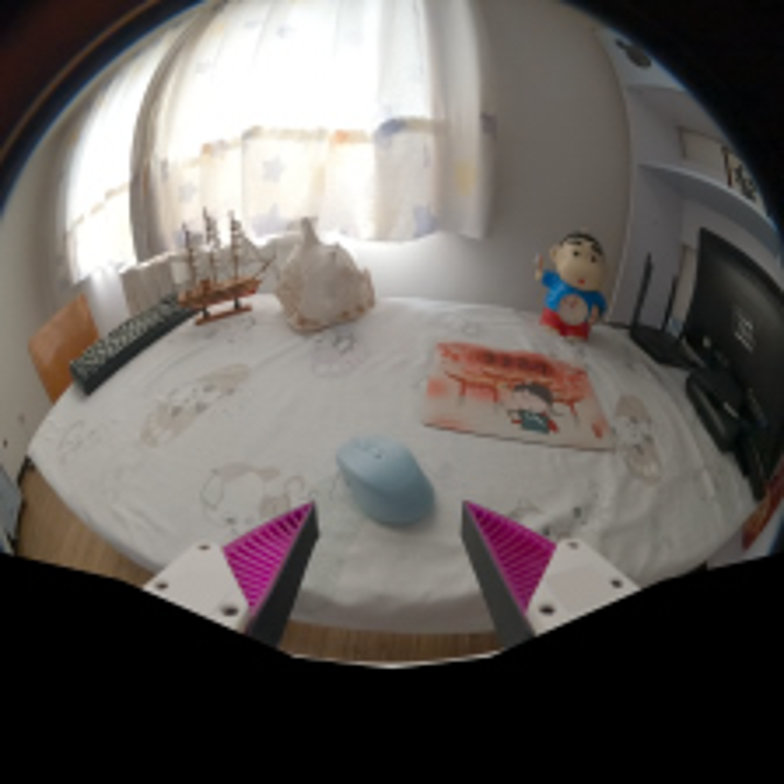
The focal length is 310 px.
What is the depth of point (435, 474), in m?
0.292
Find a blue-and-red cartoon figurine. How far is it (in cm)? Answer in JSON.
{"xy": [575, 302], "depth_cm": 49.3}
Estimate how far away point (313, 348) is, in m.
0.466
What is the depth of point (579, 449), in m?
0.315
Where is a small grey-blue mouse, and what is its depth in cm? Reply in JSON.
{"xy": [386, 484], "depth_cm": 24.0}
